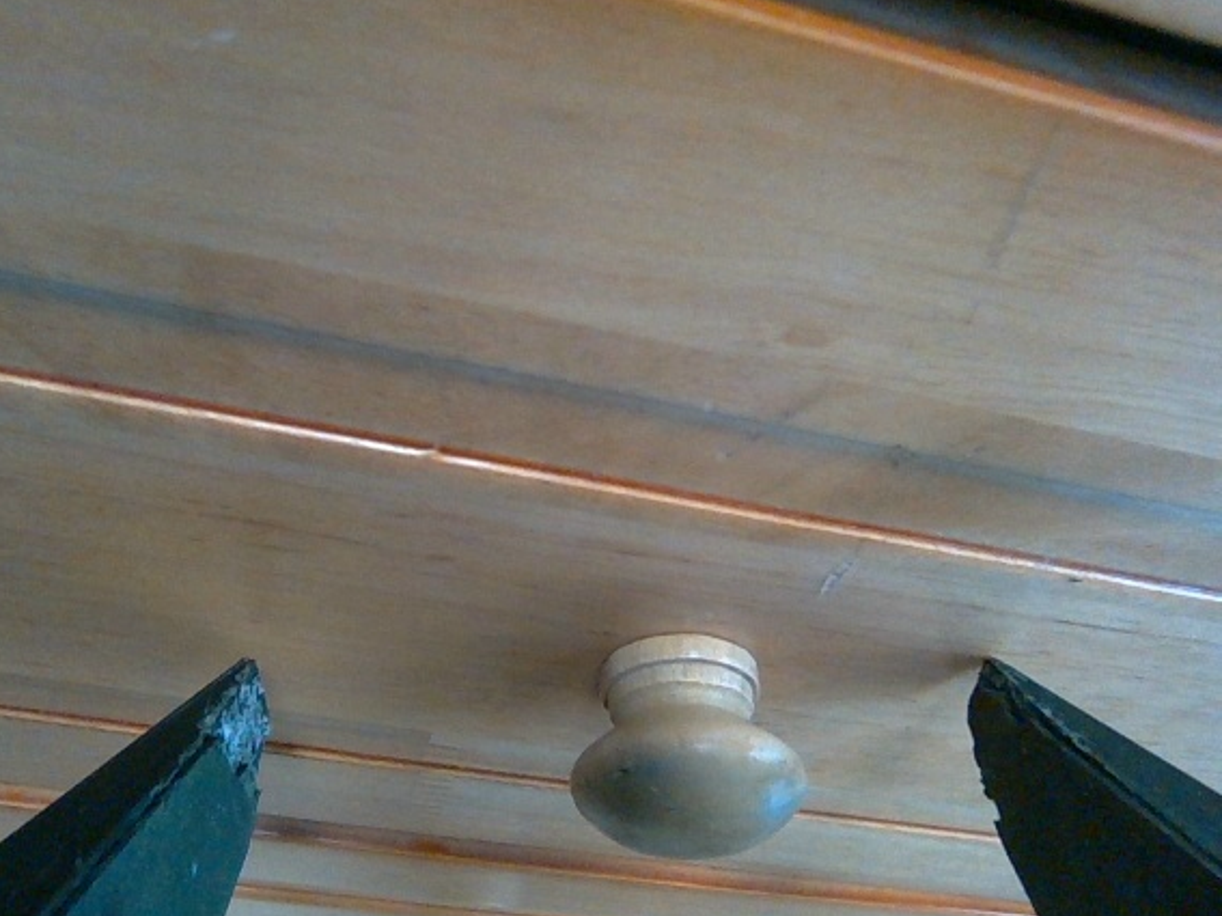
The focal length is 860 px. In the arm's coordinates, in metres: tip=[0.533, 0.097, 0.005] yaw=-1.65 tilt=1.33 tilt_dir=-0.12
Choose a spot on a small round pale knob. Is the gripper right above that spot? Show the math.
Small round pale knob: at (688, 779)
Spot straight below the gripper: (601, 678)
Gap right in the image: about 0.007 m
Gap up in the image: about -0.014 m
Image right, in the arm's axes = (cos(yaw), sin(yaw)) = (cos(-1.65), sin(-1.65)) = (-0.079, -0.997)
Image up, in the arm's axes = (-sin(yaw), cos(yaw)) = (0.997, -0.079)
Move = gap right * image right + gap up * image up = 0.007 * (-0.079, -0.997) + (-0.014) * (0.997, -0.079) = (-0.015, -0.006) m
Goal = tip + move = (0.533, 0.097) + (-0.015, -0.006) = (0.518, 0.091) m
Length of the move = sqrt((-0.015)^2 + (-0.006)^2) = 0.016 m
Lined up (within 0.02 m)? 0.016 < 0.02, so yes
